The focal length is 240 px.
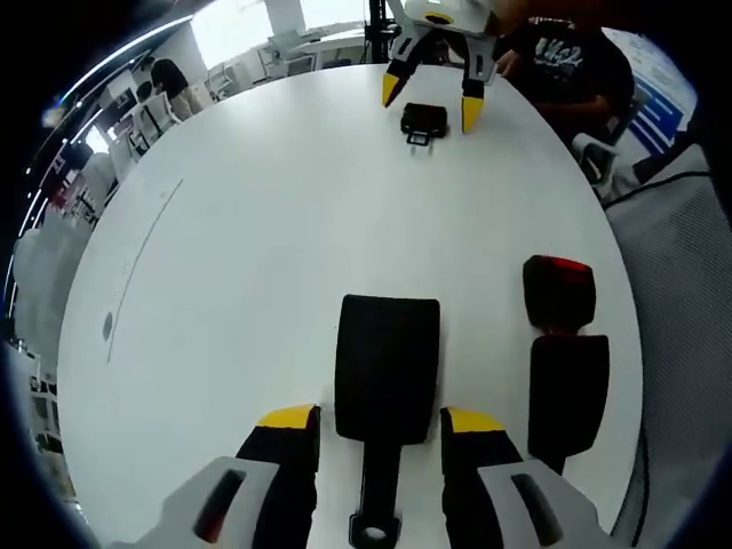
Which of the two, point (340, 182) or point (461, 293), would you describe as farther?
point (340, 182)

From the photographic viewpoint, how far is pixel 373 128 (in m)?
0.239

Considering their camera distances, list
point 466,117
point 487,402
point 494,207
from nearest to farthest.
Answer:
point 487,402 → point 494,207 → point 466,117

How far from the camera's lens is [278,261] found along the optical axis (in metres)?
0.174

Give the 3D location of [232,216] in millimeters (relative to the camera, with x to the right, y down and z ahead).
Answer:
(-143, -74, 200)

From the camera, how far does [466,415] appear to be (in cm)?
8.8

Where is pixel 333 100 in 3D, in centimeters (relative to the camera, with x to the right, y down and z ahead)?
(-7.0, -30.4, 29.1)

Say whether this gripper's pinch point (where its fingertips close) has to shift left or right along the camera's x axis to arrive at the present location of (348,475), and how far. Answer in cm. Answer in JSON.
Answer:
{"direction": "left", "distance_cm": 2.1}

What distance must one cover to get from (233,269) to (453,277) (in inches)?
6.77

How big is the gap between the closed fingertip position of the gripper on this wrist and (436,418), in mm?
36

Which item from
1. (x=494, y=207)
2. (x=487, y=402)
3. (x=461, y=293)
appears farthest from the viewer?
(x=494, y=207)

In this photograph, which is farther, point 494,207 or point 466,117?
point 466,117

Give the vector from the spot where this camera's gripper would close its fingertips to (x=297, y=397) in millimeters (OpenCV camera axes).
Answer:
(-53, 8, 20)

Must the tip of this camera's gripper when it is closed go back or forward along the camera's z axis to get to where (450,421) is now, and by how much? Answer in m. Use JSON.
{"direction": "back", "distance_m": 0.028}

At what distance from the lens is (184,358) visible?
0.488 ft

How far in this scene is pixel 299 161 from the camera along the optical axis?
0.222 meters

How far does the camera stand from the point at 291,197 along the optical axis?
20.0cm

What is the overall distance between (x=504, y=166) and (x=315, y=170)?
19.5 centimetres

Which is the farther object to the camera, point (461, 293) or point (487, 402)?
point (461, 293)

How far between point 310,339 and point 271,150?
240 mm

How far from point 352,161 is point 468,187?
4.44 inches

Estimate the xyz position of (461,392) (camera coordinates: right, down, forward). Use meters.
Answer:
(0.050, 0.061, 0.130)

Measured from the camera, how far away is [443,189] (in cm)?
19.1

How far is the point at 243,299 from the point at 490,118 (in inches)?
14.51

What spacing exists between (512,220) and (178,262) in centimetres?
32.1

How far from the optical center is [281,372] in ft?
0.466

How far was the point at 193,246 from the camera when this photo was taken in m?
0.193
